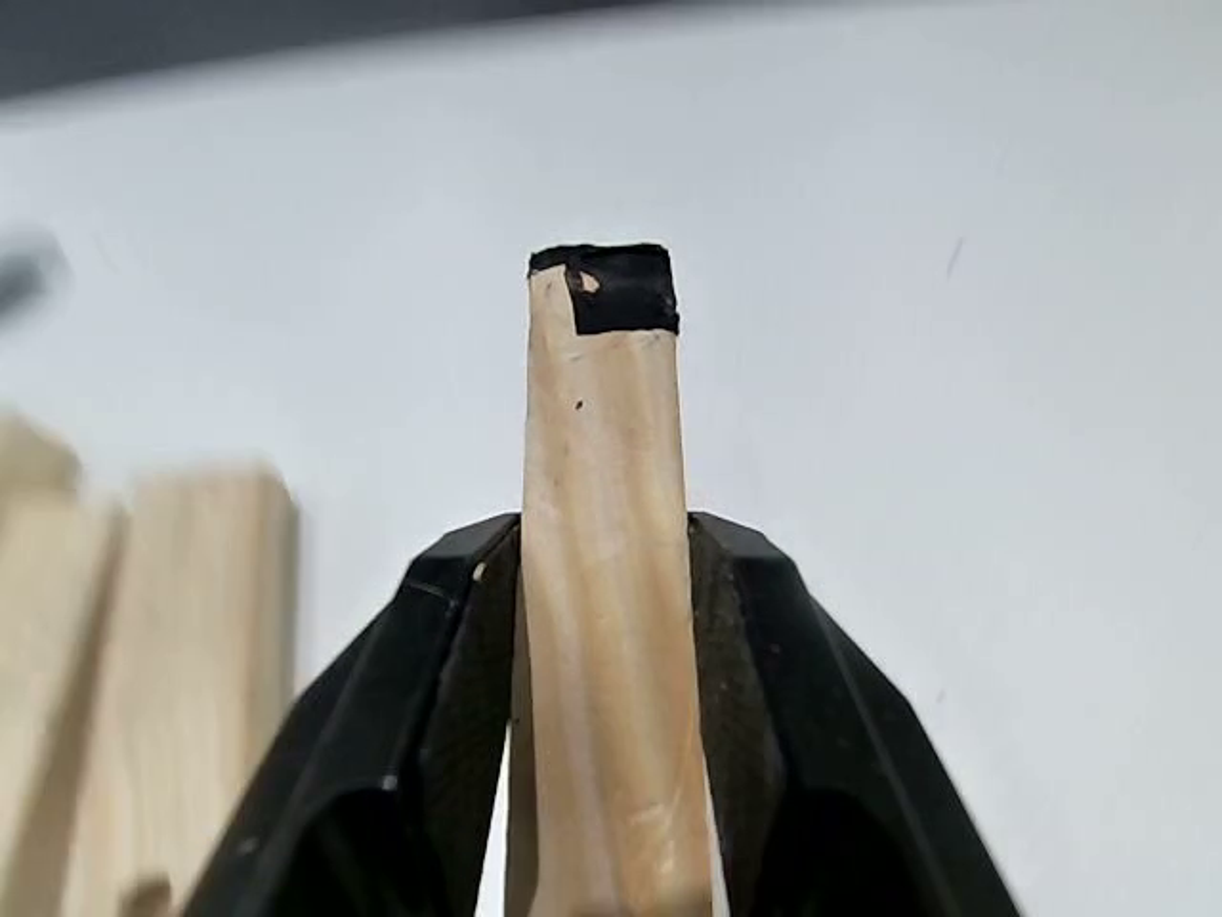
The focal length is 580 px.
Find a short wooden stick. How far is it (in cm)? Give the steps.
Pixel: (600, 421)
Endpoints: (521, 578), (691, 584)
Size in pixels = √((691 - 521)² + (584 - 578)²) = 170 px
True size ≈ 2.7 cm
Depth = focal length × true size / size in pixels = 580 × 2.7 / 170 = 9.2 cm
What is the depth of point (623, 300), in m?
0.11
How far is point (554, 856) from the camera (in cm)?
8.0
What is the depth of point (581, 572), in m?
0.09
